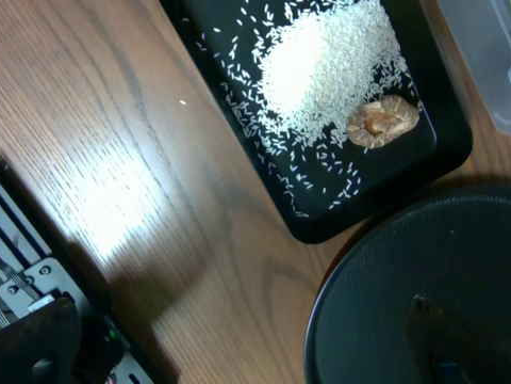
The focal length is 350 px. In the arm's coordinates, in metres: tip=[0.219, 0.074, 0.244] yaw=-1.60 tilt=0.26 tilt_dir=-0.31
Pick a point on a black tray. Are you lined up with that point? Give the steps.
Black tray: at (397, 166)
Spot straight below the gripper: (222, 174)
Gap right in the picture ≈ 0.177 m
Gap up in the picture ≈ 0.009 m
Picture right, in the arm's axes = (cos(yaw), sin(yaw)) = (cos(-1.60), sin(-1.60)) = (-0.029, -1.000)
Picture up, in the arm's axes = (-sin(yaw), cos(yaw)) = (1.000, -0.029)
Move = gap right × picture right + gap up × picture up = 0.177 × (-0.029, -1.000) + 0.009 × (1.000, -0.029) = (0.004, -0.177) m
Target = tip + move = (0.219, 0.074) + (0.004, -0.177) = (0.223, -0.103) m
Distance to move = √(0.004² + (-0.177)²) = 0.177 m
Lined up (within 0.02 m)? 0.177 ≥ 0.02, so no
